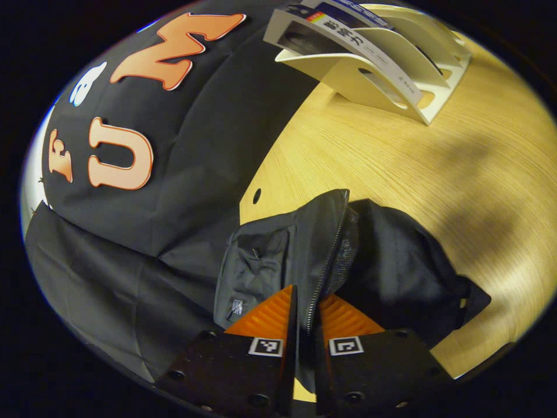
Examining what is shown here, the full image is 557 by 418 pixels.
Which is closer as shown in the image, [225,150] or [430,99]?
[430,99]

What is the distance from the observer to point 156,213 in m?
0.708

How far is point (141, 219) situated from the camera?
0.694m

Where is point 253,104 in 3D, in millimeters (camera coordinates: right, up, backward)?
(-92, 395, -529)

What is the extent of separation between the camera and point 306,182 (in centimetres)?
40.4

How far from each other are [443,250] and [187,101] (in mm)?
715

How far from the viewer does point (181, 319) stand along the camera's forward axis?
569 mm

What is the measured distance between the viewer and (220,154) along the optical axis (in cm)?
62.8

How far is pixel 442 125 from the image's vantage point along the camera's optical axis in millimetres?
153

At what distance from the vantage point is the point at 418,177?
0.186m

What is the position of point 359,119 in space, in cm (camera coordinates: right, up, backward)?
(15.7, 20.7, -30.7)

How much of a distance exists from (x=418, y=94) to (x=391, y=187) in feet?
0.606

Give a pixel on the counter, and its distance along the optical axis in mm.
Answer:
[448, 174], 147 mm

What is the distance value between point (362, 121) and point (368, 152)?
0.093 metres

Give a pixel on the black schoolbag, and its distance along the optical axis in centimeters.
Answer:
(391, 266), 14.9 centimeters

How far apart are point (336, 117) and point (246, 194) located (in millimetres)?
501

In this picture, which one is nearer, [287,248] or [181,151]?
[287,248]

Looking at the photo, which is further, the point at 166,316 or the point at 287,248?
the point at 166,316

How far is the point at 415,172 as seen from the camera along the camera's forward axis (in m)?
0.190
